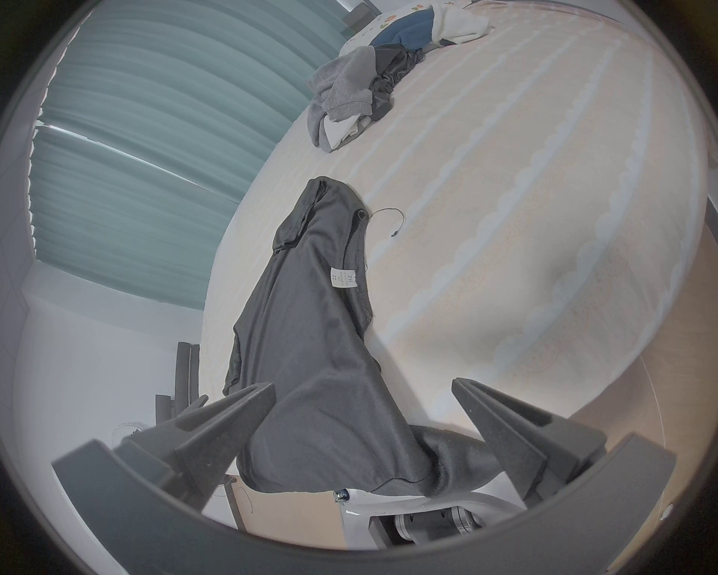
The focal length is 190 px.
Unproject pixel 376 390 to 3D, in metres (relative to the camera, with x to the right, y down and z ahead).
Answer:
(0.014, 0.082, 0.145)

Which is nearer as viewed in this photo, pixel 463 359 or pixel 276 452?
pixel 463 359

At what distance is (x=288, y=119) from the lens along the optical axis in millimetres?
1075

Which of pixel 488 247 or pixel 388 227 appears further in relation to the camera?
pixel 388 227

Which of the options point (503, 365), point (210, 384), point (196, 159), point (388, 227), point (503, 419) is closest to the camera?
point (503, 419)

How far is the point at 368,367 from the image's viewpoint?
0.522 ft

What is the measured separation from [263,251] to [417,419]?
471 millimetres

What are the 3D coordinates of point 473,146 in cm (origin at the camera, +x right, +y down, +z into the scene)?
(12.0, -14.6, 15.5)

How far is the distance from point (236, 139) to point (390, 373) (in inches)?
67.05

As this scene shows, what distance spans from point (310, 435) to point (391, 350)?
0.15 meters

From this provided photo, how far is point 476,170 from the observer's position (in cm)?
15.0

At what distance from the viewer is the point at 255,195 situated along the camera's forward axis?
796mm

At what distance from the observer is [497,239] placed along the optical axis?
0.13 m

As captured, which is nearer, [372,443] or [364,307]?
[372,443]

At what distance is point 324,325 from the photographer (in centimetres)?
22.0

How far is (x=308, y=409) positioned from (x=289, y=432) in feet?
0.21

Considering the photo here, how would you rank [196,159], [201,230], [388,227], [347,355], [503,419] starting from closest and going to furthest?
[503,419] → [347,355] → [388,227] → [196,159] → [201,230]

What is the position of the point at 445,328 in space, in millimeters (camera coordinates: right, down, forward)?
(68, 32, 142)

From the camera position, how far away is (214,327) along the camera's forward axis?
68.3cm

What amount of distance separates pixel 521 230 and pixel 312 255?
0.24 meters

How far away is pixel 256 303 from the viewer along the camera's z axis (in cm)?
38.0

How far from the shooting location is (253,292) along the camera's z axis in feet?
1.36

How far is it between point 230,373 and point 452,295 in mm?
509
